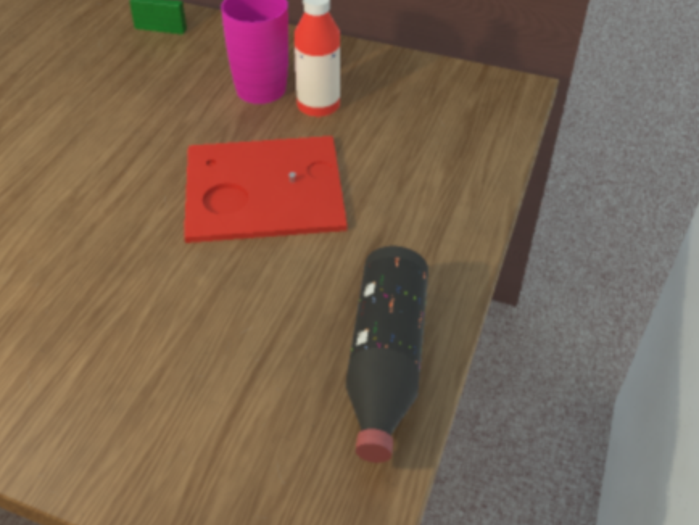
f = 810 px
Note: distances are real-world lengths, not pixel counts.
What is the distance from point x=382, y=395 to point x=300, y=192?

31.0 centimeters

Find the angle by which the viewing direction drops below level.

48°

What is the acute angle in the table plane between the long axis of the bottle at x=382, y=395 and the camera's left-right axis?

82°

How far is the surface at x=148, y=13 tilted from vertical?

0°

